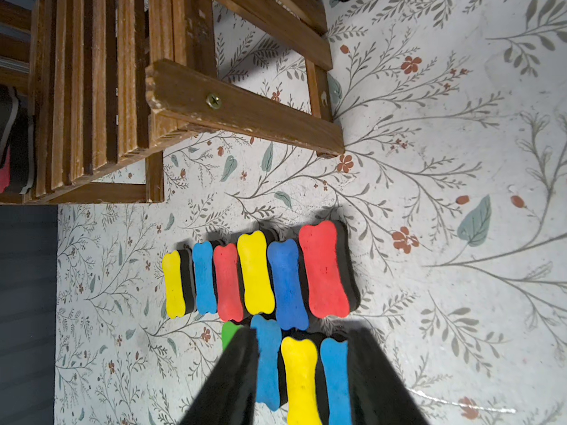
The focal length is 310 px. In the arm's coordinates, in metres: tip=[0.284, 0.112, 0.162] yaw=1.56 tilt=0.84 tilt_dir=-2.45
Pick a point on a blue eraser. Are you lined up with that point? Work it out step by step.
Blue eraser: pixel (283, 252)
Spot straight below the gripper: (434, 271)
Gap right in the picture ~ -0.122 m
Gap up in the picture ~ 0.006 m
Picture right, in the arm's axes = (cos(yaw), sin(yaw)) = (cos(1.56), sin(1.56)) = (0.011, 1.000)
Picture up, in the arm's axes = (-sin(yaw), cos(yaw)) = (-1.000, 0.011)
Move = gap right * picture right + gap up * picture up = -0.122 * (0.011, 1.000) + 0.006 * (-1.000, 0.011) = (-0.007, -0.122) m
New position = tip + move = (0.284, 0.112) + (-0.007, -0.122) = (0.277, -0.010) m
Length of the move = sqrt((-0.007)**2 + (-0.122)**2) = 0.122 m
Lined up (within 0.02 m)? 0.122 >= 0.02, so no
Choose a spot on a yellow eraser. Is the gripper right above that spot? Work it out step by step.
Yellow eraser: pixel (259, 296)
Spot straight below the gripper: (434, 271)
Gap right in the picture ~ -0.154 m
Gap up in the picture ~ -0.035 m
Picture right, in the arm's axes = (cos(yaw), sin(yaw)) = (cos(1.56), sin(1.56)) = (0.011, 1.000)
Picture up, in the arm's axes = (-sin(yaw), cos(yaw)) = (-1.000, 0.011)
Move = gap right * picture right + gap up * picture up = -0.154 * (0.011, 1.000) + (-0.035) * (-1.000, 0.011) = (0.033, -0.154) m
New position = tip + move = (0.284, 0.112) + (0.033, -0.154) = (0.317, -0.042) m
Length of the move = sqrt(0.033**2 + (-0.154)**2) = 0.157 m
Lined up (within 0.02 m)? 0.157 >= 0.02, so no
